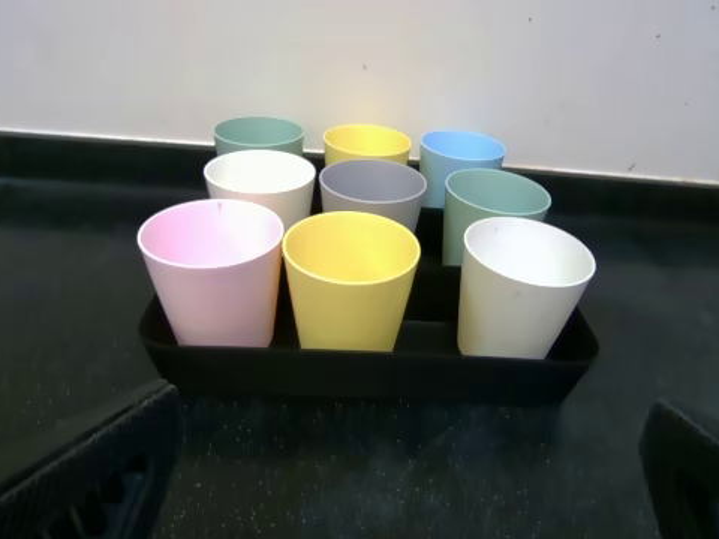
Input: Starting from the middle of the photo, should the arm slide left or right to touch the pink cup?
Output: left
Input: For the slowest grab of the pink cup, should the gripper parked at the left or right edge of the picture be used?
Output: right
